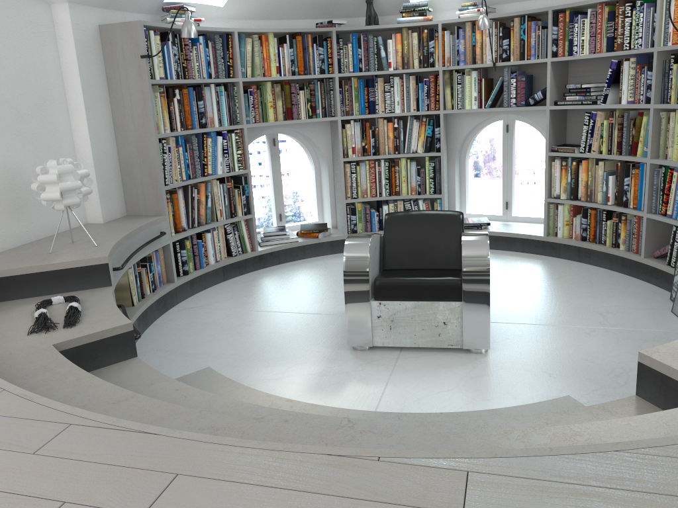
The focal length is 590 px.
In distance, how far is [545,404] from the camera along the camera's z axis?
2.45m

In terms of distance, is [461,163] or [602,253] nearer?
[602,253]

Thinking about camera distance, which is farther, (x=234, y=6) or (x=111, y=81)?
(x=234, y=6)

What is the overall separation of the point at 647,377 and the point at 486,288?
1189mm

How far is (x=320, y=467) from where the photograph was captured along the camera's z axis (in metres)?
1.28

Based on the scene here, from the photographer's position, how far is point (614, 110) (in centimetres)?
472

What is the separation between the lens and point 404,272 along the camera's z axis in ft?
11.7

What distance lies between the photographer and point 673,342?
2157 millimetres

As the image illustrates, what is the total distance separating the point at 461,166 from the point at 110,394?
4497 mm

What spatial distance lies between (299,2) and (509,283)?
3.01m

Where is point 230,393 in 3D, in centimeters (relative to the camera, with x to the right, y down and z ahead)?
(-50, 72, 271)

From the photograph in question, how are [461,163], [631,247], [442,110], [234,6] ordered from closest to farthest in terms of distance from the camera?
[631,247] → [234,6] → [442,110] → [461,163]

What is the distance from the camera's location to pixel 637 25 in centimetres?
412

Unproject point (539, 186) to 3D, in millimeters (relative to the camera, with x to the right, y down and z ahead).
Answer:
(9677, -2388, 28263)

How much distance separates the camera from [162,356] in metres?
3.56

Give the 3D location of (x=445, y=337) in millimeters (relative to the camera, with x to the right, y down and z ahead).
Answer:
(609, 573, 3340)

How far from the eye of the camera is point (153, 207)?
4.33 m

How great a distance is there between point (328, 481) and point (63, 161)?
2810 mm

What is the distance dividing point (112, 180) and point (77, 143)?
0.35m

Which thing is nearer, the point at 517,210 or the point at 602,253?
the point at 602,253

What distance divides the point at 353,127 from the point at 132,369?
134 inches

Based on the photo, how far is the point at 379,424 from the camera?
2060 millimetres

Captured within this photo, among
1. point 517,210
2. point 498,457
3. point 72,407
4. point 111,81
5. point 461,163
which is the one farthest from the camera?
point 517,210
